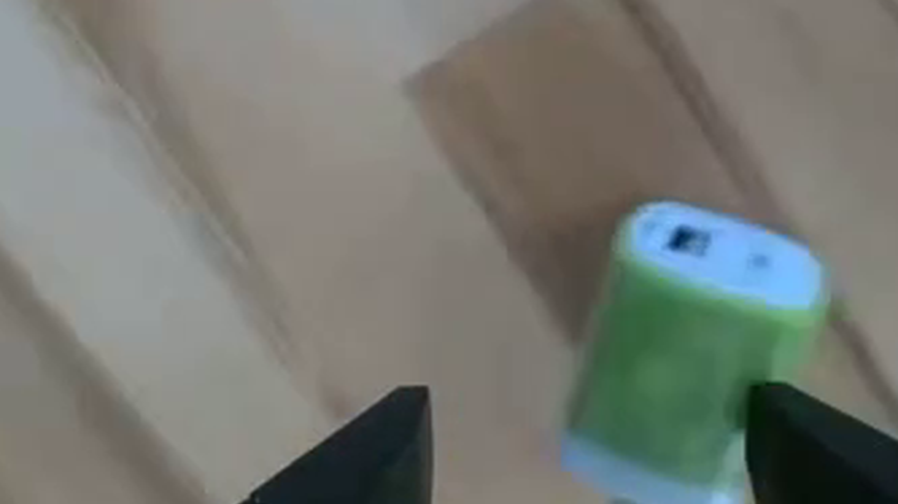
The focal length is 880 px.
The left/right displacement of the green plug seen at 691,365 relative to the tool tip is 0.011 m to the right.
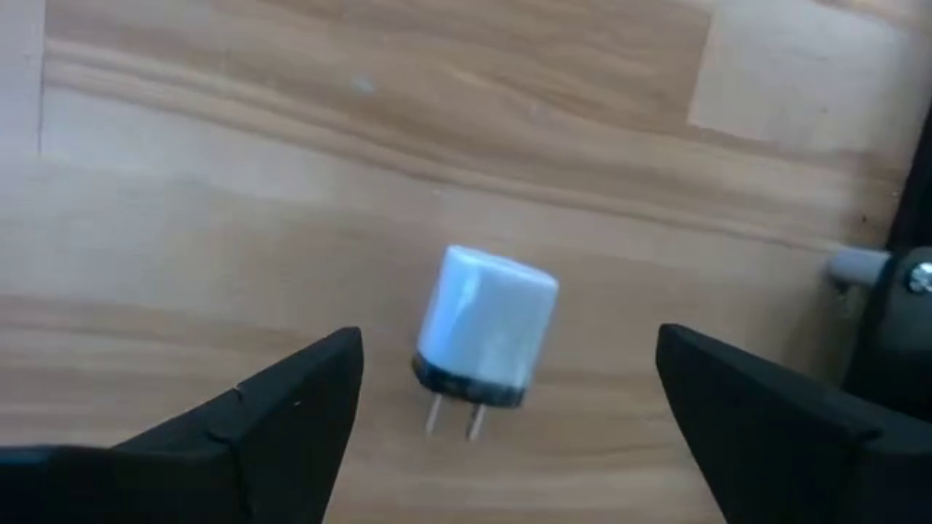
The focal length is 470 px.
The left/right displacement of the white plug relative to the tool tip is 0.008 m to the left.
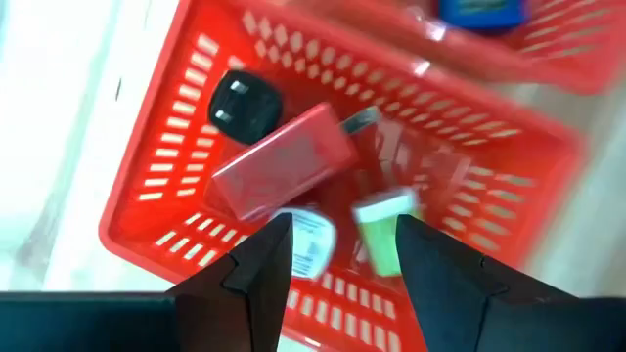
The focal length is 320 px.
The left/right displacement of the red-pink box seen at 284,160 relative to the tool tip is 0.022 m to the left.
